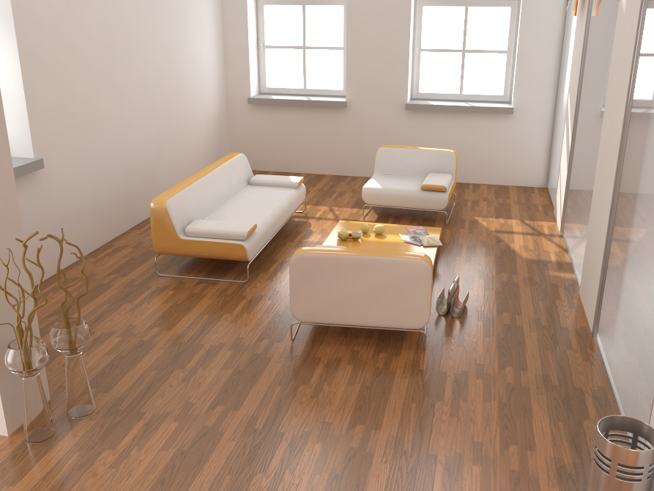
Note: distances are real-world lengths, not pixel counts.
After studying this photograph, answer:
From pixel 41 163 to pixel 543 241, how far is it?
453 cm

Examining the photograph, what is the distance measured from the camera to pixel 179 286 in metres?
5.28

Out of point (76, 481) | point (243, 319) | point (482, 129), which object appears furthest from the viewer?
point (482, 129)

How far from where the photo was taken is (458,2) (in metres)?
8.01

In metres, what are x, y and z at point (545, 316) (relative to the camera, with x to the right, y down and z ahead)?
(1.60, 0.52, 4.73)

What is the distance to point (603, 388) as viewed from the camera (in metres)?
3.83

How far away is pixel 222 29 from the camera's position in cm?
847

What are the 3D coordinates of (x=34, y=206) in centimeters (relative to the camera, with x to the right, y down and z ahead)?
(-231, -31, 519)

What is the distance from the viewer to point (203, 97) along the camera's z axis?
810 cm

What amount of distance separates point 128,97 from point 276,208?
187 cm

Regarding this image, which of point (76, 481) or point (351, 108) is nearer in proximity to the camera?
point (76, 481)

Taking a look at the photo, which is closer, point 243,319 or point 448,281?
point 243,319

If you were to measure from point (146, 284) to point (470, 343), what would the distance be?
8.61 ft

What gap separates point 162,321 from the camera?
15.4 ft

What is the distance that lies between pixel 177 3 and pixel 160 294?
12.3 feet

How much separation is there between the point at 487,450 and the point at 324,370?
1145 millimetres

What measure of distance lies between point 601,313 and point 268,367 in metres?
2.24

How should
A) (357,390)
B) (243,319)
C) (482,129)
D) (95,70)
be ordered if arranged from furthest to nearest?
(482,129) > (95,70) > (243,319) > (357,390)

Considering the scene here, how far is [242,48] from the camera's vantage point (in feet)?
27.9

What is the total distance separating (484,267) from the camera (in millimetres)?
5651

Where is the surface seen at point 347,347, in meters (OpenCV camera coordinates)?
(0.14, 0.68, 4.31)

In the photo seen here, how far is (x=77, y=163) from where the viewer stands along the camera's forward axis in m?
5.69

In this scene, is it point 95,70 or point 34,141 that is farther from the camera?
point 95,70
